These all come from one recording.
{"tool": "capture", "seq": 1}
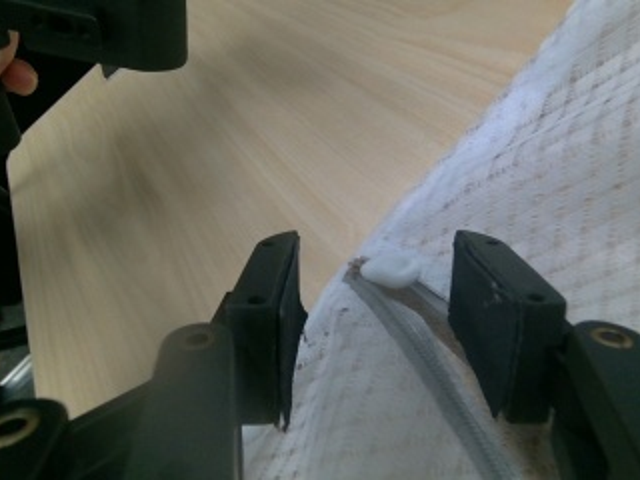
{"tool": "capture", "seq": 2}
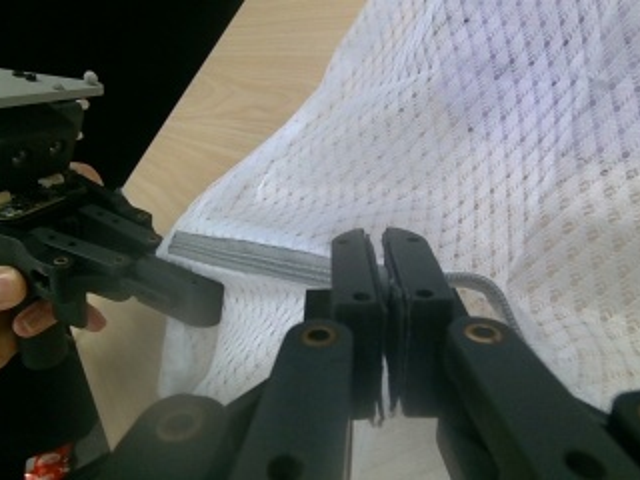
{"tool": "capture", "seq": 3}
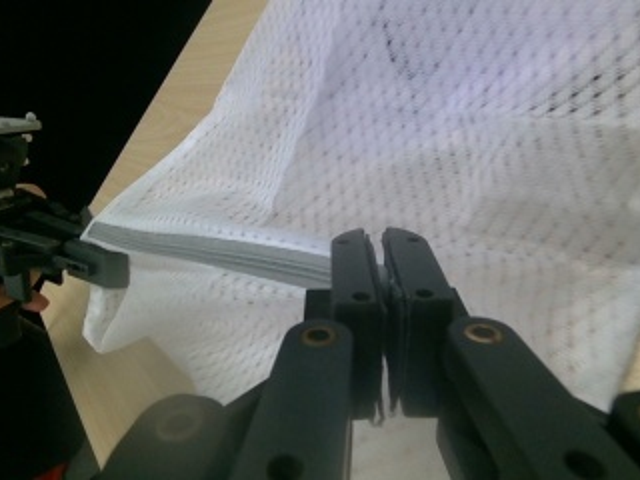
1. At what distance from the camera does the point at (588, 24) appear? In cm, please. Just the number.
13.6
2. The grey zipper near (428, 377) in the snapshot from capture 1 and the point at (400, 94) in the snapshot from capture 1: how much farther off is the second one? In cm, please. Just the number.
5.3
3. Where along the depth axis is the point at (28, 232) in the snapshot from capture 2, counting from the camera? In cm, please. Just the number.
15.7
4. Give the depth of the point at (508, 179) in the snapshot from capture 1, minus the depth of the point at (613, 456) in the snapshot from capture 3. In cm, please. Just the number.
8.2
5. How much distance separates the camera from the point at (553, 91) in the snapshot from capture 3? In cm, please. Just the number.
14.5
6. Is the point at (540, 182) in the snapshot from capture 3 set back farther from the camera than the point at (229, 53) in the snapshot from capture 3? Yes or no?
no
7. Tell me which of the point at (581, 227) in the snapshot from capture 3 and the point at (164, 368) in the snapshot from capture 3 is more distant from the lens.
point at (164, 368) in the snapshot from capture 3
